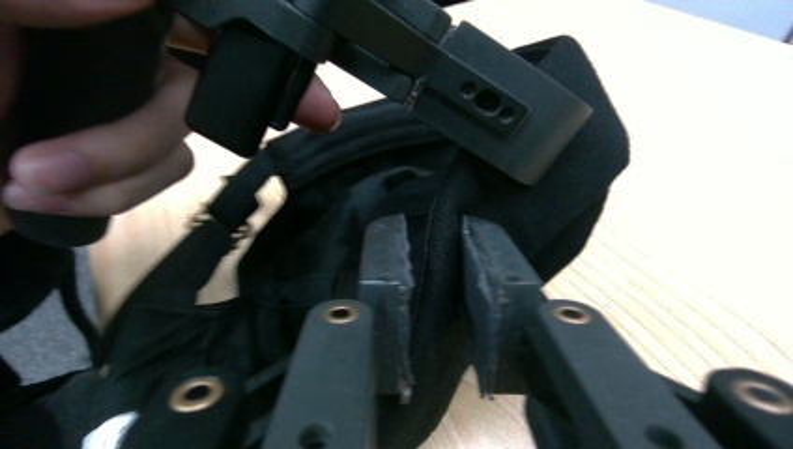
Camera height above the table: 17.1 cm
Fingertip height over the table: 8.5 cm
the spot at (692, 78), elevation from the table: 0.0 cm
